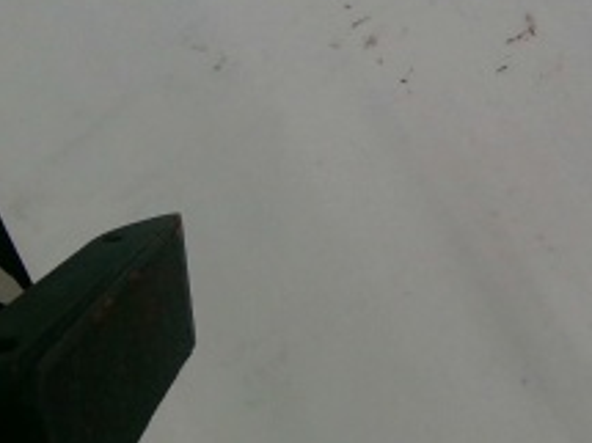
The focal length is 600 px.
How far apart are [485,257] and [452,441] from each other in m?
0.075

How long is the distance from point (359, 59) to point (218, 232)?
96 mm

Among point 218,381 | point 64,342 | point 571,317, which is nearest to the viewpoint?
point 64,342

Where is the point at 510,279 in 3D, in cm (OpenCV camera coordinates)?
(8.7, 2.4, 23.2)

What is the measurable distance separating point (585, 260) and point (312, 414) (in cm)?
12.8

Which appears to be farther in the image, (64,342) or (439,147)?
(439,147)

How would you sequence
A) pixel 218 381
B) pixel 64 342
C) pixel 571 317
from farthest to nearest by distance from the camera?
pixel 218 381
pixel 571 317
pixel 64 342

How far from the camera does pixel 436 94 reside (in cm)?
24.5

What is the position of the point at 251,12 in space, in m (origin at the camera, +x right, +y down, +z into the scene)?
(-0.018, -0.093, 0.271)

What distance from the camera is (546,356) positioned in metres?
0.226

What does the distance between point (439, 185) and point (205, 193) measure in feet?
0.334

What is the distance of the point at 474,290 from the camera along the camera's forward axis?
236 mm

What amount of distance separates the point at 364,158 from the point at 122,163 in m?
0.110

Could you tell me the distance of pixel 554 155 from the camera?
230 millimetres

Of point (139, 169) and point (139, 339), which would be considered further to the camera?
point (139, 169)

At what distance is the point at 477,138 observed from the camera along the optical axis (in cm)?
23.9

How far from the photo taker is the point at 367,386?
0.246m

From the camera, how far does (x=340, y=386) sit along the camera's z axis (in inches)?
9.81

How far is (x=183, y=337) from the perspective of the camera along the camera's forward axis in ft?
0.324

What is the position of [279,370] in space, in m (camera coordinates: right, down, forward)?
(-0.006, 0.062, 0.257)

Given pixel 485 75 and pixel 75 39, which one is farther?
pixel 75 39

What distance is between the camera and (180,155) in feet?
0.906

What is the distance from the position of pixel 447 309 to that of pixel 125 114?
167 mm
